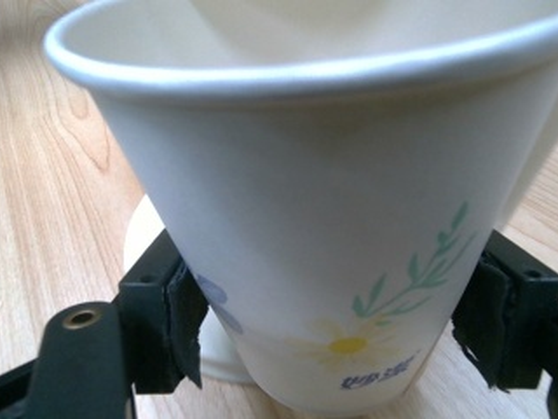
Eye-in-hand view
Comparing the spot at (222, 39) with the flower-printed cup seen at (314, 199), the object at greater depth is the spot at (222, 39).
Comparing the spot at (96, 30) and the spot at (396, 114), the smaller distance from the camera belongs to the spot at (396, 114).
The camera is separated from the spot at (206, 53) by 82 millimeters.
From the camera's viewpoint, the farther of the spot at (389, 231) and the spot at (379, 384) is the spot at (379, 384).
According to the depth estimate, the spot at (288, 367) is 71 millimeters from the camera.
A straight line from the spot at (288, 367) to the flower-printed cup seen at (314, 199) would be 42 millimeters long.
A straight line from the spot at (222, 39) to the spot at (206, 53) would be 5 millimeters long.
